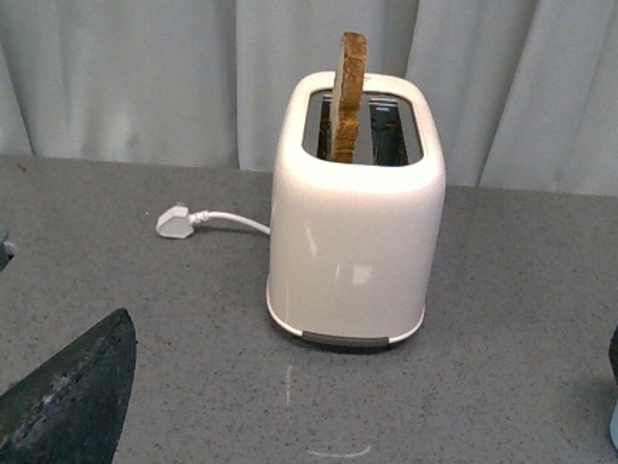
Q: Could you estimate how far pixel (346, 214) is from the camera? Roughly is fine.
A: I'd say 40 centimeters.
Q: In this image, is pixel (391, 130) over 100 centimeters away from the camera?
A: nope
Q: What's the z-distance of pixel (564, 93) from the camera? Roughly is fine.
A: Somewhere near 64 centimeters.
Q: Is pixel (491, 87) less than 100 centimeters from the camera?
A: yep
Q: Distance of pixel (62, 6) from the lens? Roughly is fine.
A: Depth: 65 centimeters.
